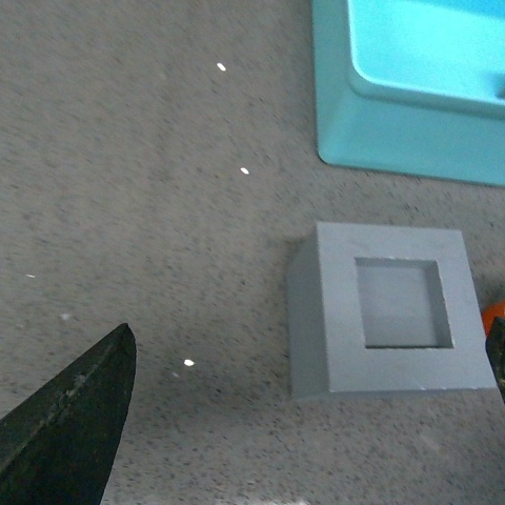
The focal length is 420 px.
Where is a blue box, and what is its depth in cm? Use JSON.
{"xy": [436, 128], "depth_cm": 28.9}
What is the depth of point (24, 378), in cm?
24.9
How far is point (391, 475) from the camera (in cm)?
26.7
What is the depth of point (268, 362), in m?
0.278
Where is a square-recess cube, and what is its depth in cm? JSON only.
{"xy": [384, 307], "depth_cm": 23.8}
